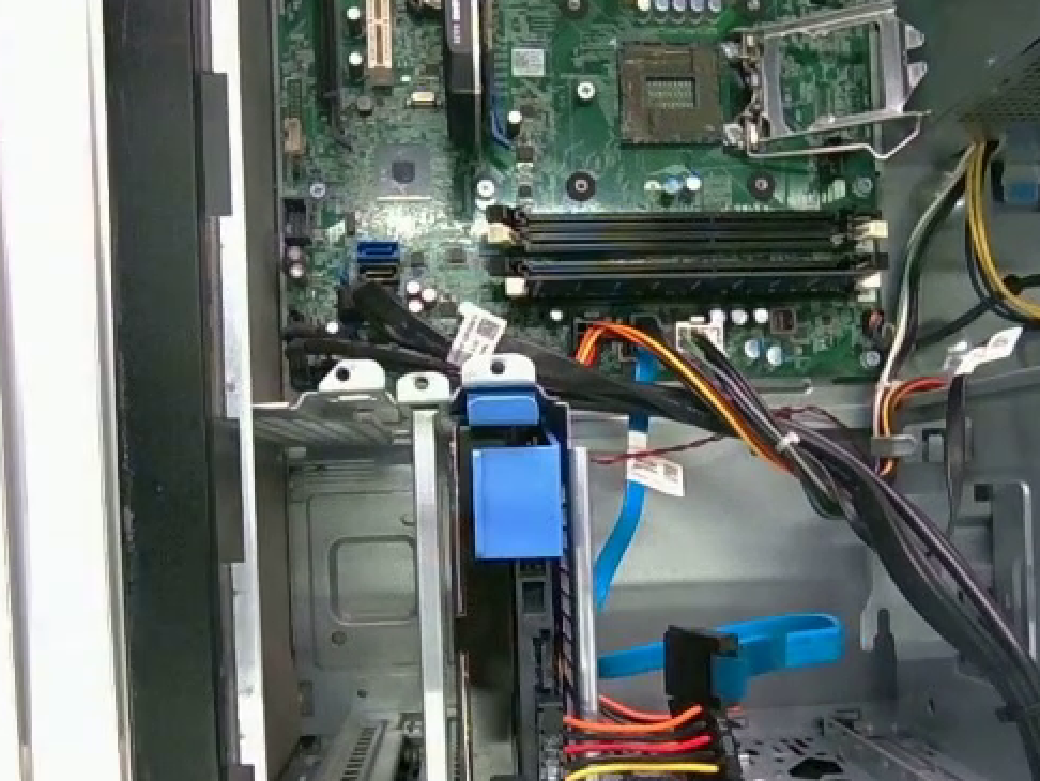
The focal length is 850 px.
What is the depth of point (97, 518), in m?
0.18
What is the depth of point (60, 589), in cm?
17.8
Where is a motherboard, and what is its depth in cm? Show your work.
Position in the image: (512, 138)
Opposite edges: (281, 172), (876, 172)
Span in the image = 876 − 281 = 595 px
Real span ≈ 24.5 cm
Depth = focal length × real span ÷ span in the image = 850 × 24.5 ÷ 595 = 35.0 cm
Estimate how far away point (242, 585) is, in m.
0.19
